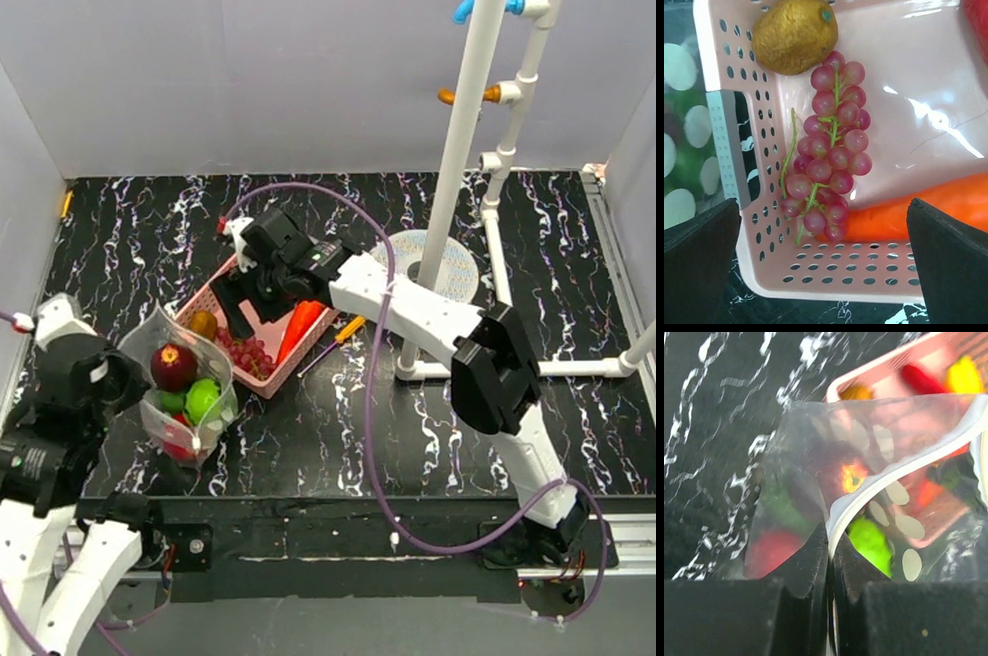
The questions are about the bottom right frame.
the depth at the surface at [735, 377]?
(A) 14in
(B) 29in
(A) 14in

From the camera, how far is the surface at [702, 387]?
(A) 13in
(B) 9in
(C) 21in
(A) 13in

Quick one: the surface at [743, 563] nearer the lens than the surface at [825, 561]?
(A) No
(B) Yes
(A) No

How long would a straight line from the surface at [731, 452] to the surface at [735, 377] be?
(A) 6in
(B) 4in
(B) 4in

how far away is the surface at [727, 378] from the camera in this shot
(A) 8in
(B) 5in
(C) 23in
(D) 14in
(D) 14in

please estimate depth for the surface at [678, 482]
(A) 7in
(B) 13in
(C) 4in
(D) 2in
(B) 13in

